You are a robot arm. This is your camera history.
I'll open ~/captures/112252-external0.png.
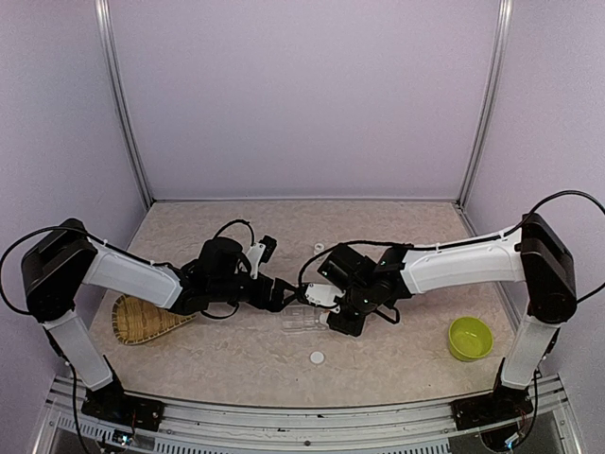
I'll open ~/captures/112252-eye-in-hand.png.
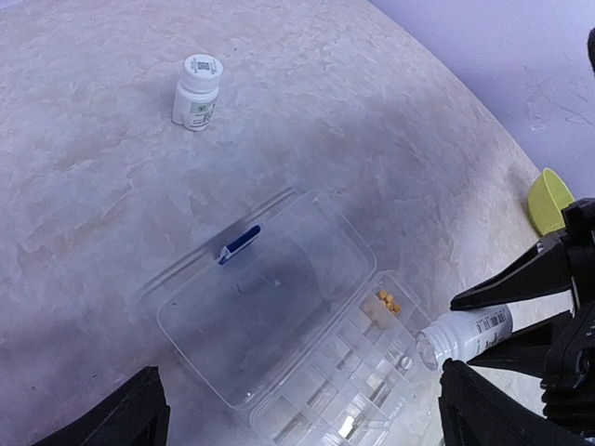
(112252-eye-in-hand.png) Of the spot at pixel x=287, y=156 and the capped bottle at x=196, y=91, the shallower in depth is the capped bottle at x=196, y=91.
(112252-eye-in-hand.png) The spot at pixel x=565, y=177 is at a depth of 50.8 cm.
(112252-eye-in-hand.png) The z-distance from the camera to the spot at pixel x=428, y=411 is 18.4 cm.
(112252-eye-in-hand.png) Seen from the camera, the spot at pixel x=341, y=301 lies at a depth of 20.1 cm.
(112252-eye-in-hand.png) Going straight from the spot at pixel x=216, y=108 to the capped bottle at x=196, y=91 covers 5.1 cm.
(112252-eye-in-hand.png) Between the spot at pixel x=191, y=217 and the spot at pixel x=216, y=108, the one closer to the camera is the spot at pixel x=191, y=217.
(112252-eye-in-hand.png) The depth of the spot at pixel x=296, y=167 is 24.0 cm.
